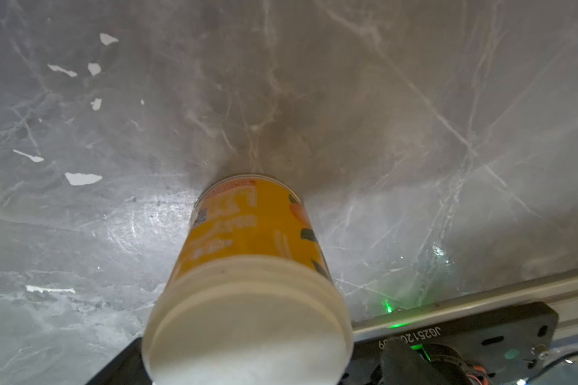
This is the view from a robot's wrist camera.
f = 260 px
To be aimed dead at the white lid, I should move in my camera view up.
